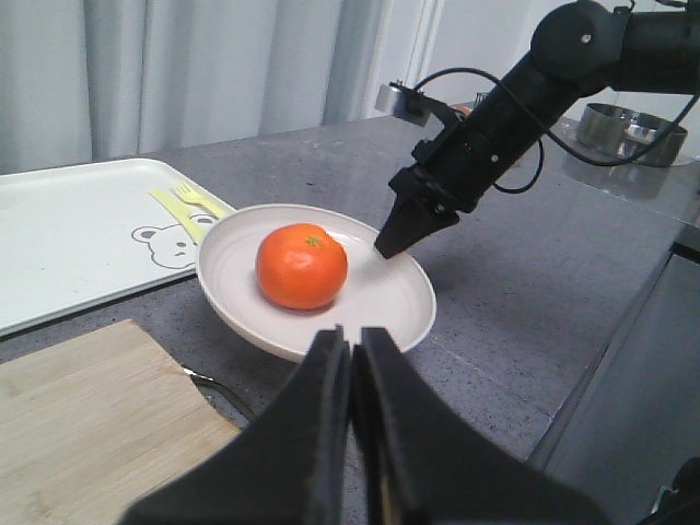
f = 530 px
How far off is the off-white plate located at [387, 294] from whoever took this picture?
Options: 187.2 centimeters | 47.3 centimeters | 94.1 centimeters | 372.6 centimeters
47.3 centimeters
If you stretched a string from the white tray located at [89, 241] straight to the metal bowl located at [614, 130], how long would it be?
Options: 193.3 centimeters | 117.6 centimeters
117.6 centimeters
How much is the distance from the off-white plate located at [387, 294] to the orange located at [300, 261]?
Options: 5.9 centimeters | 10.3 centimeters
10.3 centimeters
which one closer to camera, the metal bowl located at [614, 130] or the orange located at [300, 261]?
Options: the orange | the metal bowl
the orange
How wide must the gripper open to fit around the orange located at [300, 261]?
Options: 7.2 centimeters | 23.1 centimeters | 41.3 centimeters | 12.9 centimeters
7.2 centimeters
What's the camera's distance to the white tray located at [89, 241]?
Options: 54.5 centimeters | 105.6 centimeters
54.5 centimeters
